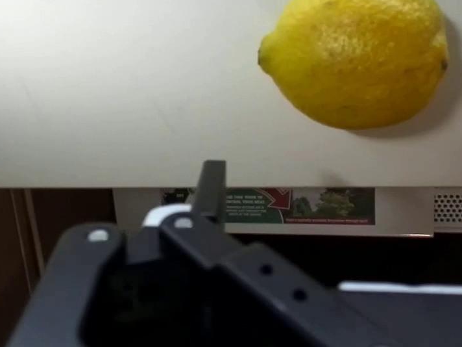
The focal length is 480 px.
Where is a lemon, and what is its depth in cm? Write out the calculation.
Pixel: (352, 51)
Opposite edges: (292, 0), (429, 98)
Size in pixels = √((429 - 292)² + (98 - 0)²) = 168 px
Actual size ≈ 6.7 cm
Depth = focal length · actual size / size in pixels = 480 · 6.7 / 168 = 19.1 cm
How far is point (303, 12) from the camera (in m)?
0.184
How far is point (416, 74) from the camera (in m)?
0.179
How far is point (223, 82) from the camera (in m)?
0.245
